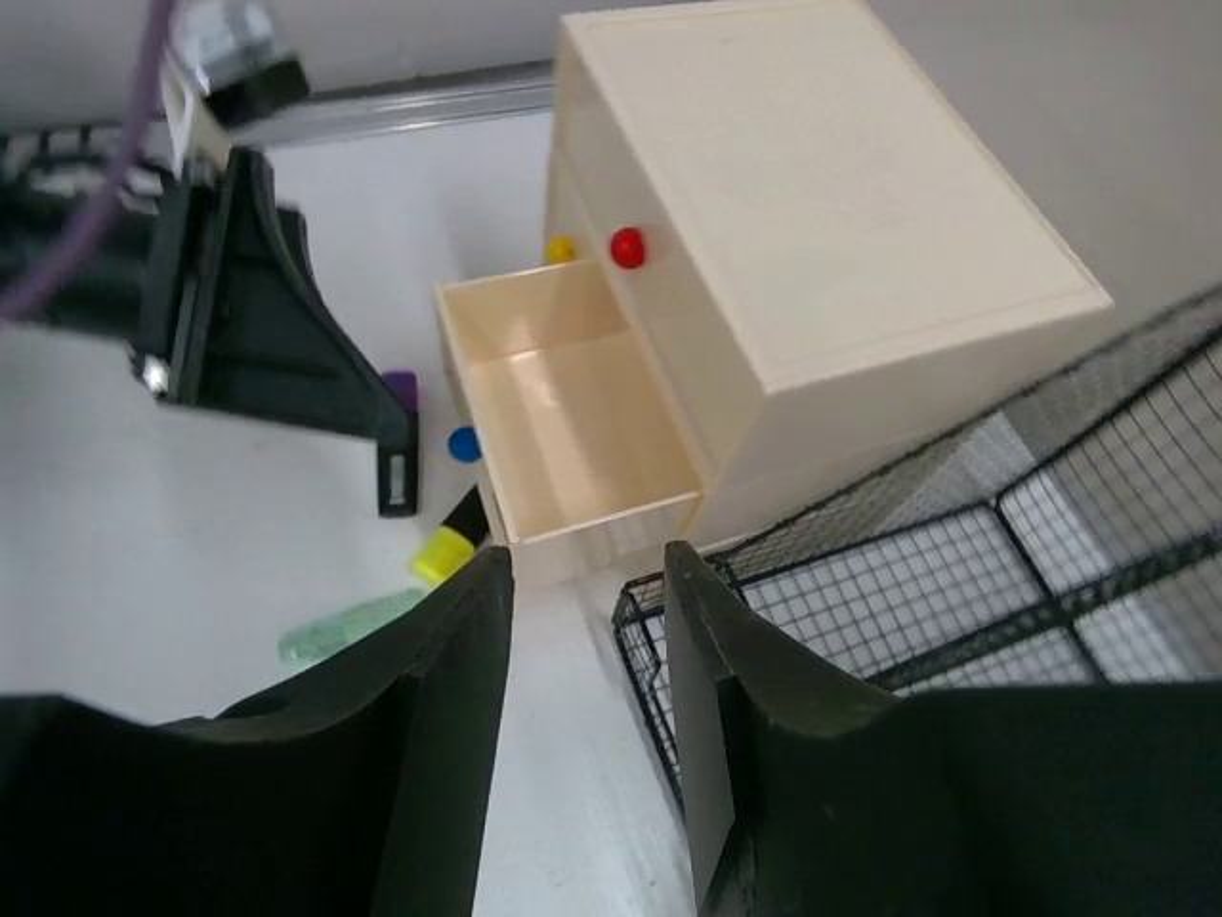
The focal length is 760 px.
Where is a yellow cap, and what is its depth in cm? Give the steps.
Pixel: (443, 554)
Endpoints: (422, 580), (461, 536)
Size in the image = √((461 − 422)² + (580 − 536)²) = 59 px
Physical size ≈ 3.5 cm
Distance = focal length × physical size / size in the image = 760 × 3.5 / 59 = 45.1 cm
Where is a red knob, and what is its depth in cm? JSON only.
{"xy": [631, 239], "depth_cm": 34.1}
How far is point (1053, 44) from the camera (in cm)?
50.6
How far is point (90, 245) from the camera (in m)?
0.260
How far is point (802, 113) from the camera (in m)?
0.349
